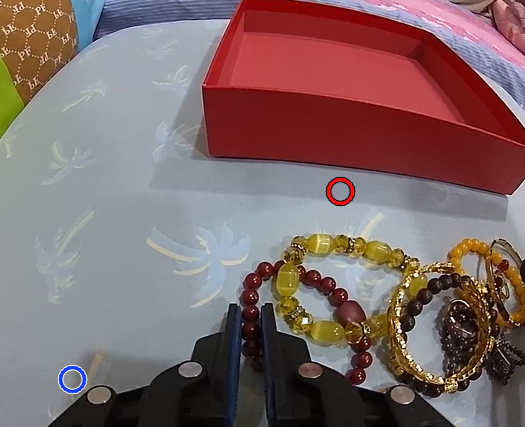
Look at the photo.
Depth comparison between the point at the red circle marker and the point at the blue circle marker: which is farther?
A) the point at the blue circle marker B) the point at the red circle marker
B
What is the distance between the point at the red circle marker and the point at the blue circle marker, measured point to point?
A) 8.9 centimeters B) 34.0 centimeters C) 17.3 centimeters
C
